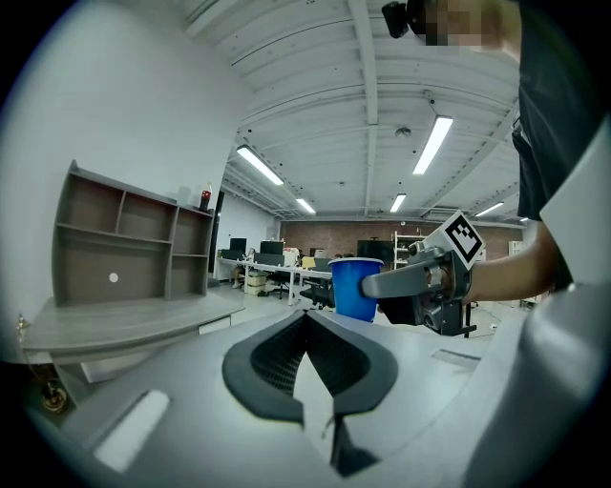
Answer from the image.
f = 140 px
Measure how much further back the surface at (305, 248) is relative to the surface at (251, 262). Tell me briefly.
Depth-wise, the surface at (305, 248) exceeds the surface at (251, 262) by 1.93m.
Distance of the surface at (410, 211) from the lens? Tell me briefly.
Along the camera's viewing axis, the surface at (410, 211) is 4.20m out.
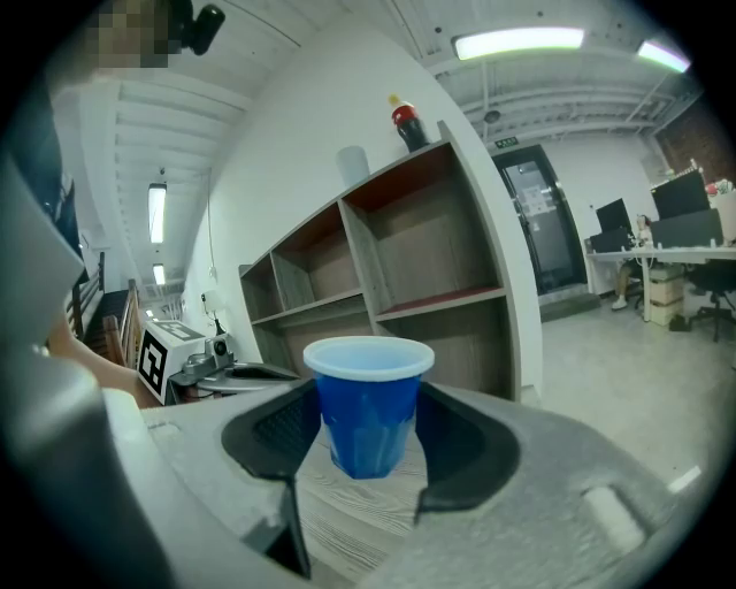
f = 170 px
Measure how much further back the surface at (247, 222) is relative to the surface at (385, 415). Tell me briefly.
Depth-wise, the surface at (247, 222) exceeds the surface at (385, 415) by 0.76m.
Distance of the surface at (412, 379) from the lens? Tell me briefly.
Along the camera's viewing axis, the surface at (412, 379) is 0.07m out.
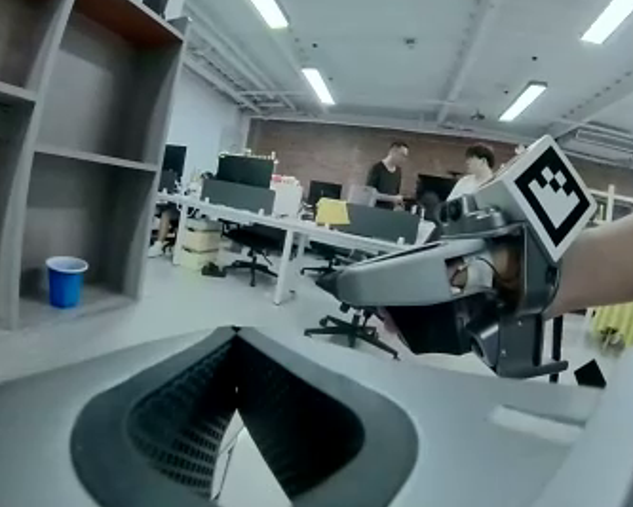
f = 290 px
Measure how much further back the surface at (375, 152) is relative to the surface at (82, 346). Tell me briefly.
Depth-wise, the surface at (375, 152) exceeds the surface at (82, 346) by 4.27m.
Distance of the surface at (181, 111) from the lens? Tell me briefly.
Along the camera's viewing axis, the surface at (181, 111) is 3.46m out.
